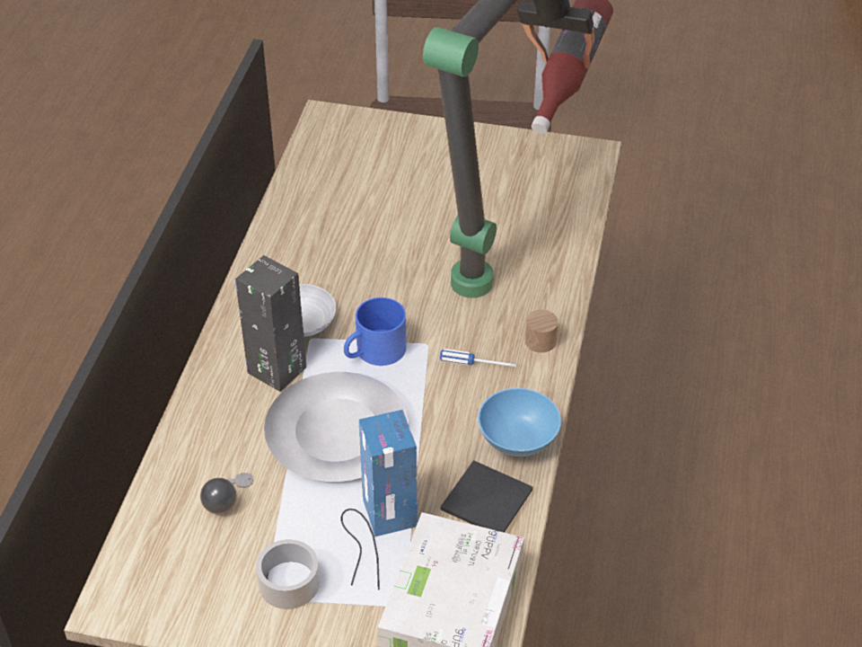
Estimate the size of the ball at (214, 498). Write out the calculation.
Actual span ~ 5.6 cm
Opposite edges: (205, 508), (231, 482)
Span in the image = sqrt((231 - 205)**2 + (508 - 482)**2) = 37 px
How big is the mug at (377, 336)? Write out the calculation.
Actual span ~ 11.6 cm
Opposite edges: (370, 363), (388, 298)
Span in the image = sqrt((388 - 370)**2 + (363 - 298)**2) = 67 px
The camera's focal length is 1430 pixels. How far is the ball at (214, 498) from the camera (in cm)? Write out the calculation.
Distance = focal length * actual span / span in the image = 1430 * 5.6 / 37 = 216.4 cm
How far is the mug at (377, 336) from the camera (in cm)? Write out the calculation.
Distance = focal length * actual span / span in the image = 1430 * 11.6 / 67 = 247.6 cm
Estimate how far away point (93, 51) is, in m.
4.425
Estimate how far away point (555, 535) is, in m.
3.145
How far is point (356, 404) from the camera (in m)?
2.384
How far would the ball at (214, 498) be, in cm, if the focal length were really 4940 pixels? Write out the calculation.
Distance = focal length * actual span / span in the image = 4940 * 5.6 / 37 = 747.7 cm
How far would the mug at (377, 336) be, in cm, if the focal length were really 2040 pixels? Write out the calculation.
Distance = focal length * actual span / span in the image = 2040 * 11.6 / 67 = 353.2 cm
